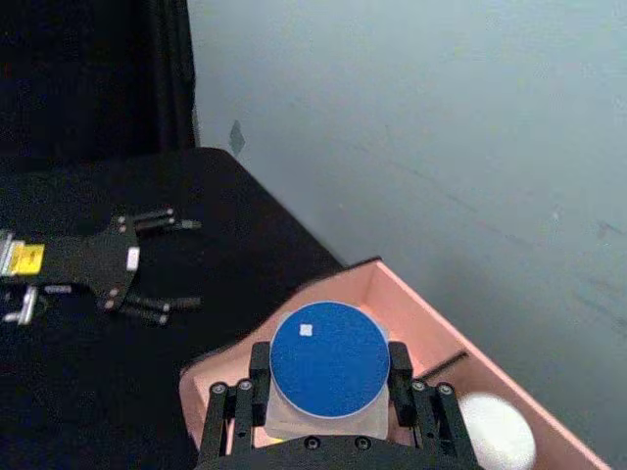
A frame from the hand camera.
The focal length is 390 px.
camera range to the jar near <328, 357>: 149 millimeters.
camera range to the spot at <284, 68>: 555 millimeters.
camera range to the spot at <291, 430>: 143 millimeters.
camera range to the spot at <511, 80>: 296 millimeters.
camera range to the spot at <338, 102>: 476 millimeters.
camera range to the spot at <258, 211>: 642 millimeters.
